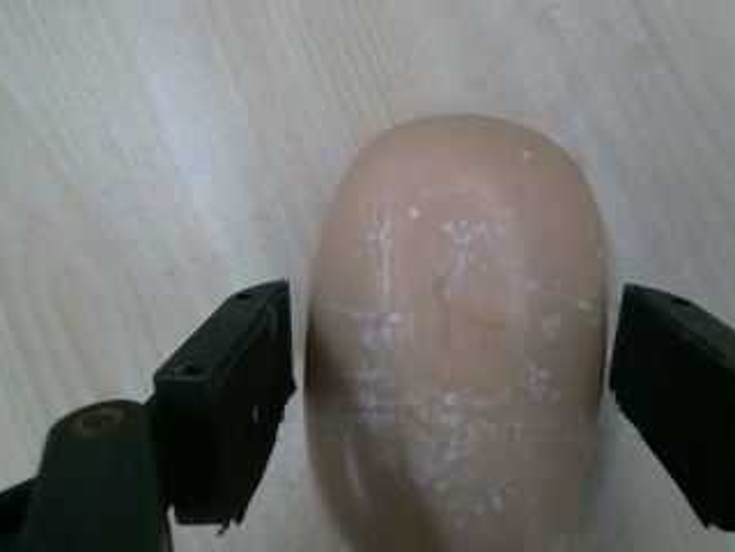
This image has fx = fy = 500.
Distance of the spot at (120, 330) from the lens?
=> About 120 mm
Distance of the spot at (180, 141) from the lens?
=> About 118 mm
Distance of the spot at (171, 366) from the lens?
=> About 68 mm
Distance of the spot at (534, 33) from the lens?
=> About 109 mm
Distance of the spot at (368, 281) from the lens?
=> About 90 mm
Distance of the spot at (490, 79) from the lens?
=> About 111 mm
